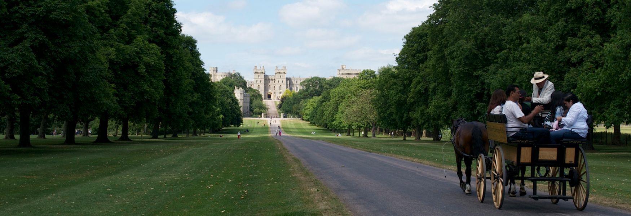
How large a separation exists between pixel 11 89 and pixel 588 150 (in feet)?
115

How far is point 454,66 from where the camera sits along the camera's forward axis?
1677 inches

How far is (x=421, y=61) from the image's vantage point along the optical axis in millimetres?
59875

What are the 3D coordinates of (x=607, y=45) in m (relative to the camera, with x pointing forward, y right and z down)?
(29.25, 15.04, -3.23)

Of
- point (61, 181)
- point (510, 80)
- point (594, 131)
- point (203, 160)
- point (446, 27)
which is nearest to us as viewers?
point (61, 181)

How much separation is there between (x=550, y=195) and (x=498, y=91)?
276cm

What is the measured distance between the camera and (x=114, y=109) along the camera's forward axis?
40.9 metres

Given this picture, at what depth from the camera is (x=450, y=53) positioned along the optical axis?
4581cm

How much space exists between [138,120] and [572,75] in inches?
1405

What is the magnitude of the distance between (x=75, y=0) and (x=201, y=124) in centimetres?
4774

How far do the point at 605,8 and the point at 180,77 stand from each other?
36.6m

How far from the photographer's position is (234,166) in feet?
78.7

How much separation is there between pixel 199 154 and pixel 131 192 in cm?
1734

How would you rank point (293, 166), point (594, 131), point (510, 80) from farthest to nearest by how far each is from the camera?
point (594, 131) > point (510, 80) > point (293, 166)

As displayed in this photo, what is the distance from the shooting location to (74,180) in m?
19.2

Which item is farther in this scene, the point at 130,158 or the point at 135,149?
the point at 135,149

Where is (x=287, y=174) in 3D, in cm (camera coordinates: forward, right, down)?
(1908, -93, 225)

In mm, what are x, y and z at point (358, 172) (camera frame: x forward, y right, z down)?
(19031, 1458, 2172)

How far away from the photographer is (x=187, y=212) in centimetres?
1192

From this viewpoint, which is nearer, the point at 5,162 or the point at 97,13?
the point at 5,162

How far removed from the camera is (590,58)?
32.5 meters

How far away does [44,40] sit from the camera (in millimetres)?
29844
